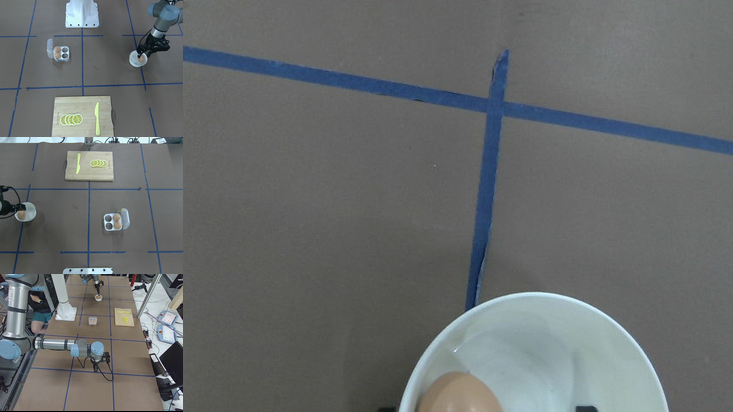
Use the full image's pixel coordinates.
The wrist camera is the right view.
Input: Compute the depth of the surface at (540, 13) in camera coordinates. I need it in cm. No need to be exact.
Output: 27 centimeters.
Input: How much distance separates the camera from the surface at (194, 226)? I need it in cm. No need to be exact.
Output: 21 centimeters.
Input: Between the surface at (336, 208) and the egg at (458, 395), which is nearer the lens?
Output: The egg at (458, 395).
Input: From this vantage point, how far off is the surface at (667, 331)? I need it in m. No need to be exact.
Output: 0.23 meters.
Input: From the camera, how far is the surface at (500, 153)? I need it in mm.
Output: 244 millimeters.
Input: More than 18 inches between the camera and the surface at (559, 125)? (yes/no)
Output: No.
